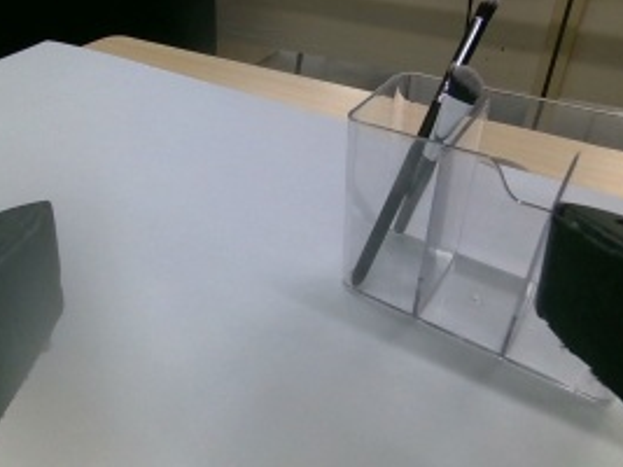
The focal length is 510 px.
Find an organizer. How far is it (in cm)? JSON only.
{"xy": [537, 152], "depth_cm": 23.1}
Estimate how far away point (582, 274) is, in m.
0.080
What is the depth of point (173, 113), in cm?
45.1
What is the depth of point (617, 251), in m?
0.074
